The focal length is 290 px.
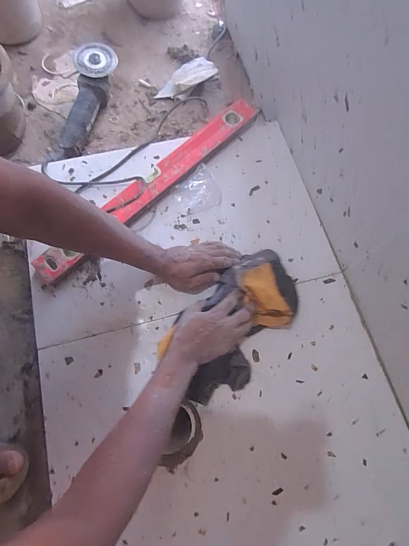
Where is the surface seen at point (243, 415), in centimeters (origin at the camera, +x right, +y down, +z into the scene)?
(6.8, 24.6, 50.8)

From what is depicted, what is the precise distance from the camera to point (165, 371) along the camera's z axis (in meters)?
0.433

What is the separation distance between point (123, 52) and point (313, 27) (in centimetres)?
61.6

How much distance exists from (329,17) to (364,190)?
282 millimetres

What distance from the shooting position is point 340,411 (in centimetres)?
51.9

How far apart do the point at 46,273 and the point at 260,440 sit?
1.588 feet

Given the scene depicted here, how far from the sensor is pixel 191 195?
0.619 meters

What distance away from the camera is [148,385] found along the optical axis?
1.362 ft

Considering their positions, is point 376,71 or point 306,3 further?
point 306,3

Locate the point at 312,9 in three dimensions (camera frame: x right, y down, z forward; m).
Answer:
(0.185, -0.450, 0.502)

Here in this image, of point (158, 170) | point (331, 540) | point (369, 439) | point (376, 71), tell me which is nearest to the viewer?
point (376, 71)

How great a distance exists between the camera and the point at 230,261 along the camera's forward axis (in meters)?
0.542

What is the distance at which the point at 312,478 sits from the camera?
0.484 metres

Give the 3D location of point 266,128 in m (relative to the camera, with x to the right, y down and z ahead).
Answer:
(0.147, -0.343, 0.697)

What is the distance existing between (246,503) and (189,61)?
1.048 m

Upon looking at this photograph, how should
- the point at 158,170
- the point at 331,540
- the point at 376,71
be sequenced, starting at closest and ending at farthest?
the point at 376,71 < the point at 331,540 < the point at 158,170

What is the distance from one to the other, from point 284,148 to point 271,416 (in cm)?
57.0

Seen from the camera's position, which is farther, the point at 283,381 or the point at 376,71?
the point at 283,381

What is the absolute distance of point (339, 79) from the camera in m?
0.472

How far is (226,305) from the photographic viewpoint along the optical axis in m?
0.498

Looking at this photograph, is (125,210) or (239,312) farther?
(125,210)

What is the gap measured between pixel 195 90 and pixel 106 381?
74.7cm

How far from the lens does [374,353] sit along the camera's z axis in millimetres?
548
